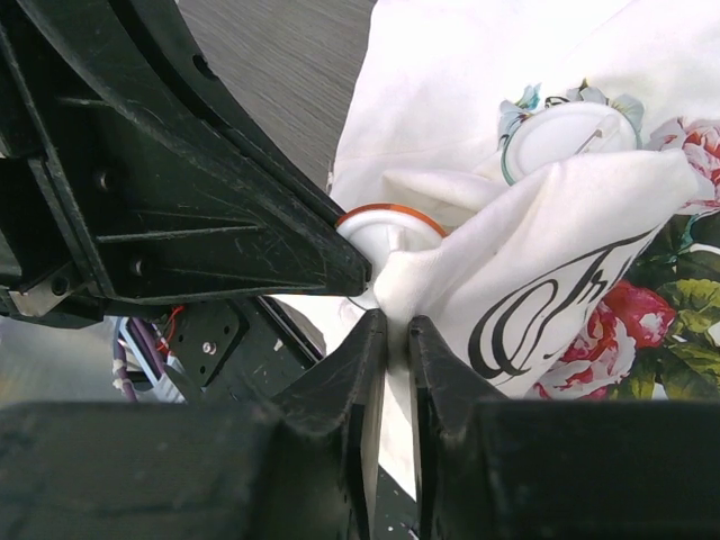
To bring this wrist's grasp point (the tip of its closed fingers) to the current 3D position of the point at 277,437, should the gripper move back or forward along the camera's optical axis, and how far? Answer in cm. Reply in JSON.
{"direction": "back", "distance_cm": 10.8}

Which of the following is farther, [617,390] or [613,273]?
[617,390]

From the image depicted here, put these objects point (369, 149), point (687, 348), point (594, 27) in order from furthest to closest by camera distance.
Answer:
point (369, 149)
point (594, 27)
point (687, 348)

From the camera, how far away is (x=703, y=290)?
0.21 meters

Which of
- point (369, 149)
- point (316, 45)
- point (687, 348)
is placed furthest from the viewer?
point (316, 45)

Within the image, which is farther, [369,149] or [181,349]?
[181,349]

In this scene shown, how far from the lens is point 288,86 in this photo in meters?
0.41

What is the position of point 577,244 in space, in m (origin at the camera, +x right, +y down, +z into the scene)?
(0.065, -0.008, 0.140)

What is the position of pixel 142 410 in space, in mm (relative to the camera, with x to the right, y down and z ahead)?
(-16, 10, 36)

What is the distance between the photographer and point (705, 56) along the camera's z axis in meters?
0.22

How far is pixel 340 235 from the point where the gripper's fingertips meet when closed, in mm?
33

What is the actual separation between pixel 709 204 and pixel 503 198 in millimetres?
148

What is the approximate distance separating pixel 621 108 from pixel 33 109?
0.25 metres

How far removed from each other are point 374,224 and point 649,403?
0.12 meters

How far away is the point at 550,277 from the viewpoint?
0.15 metres

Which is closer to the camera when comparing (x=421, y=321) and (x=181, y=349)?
(x=421, y=321)

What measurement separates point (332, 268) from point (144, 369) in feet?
1.21

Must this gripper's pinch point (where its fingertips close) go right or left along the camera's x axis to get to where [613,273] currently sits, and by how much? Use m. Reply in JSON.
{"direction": "right", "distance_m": 0.076}

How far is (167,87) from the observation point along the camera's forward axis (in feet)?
0.45

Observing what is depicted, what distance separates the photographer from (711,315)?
0.687 feet

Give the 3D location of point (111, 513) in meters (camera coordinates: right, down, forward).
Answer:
(-0.016, 0.015, 0.032)

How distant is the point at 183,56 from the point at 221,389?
0.30 m

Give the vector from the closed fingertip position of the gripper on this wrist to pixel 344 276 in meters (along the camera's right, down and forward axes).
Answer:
(-0.016, -0.015, 0.006)

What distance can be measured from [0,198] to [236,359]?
26.6 centimetres

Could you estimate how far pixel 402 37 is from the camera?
0.34 meters

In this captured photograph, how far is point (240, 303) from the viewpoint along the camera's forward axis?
39.8 cm

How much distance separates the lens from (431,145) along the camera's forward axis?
0.31m
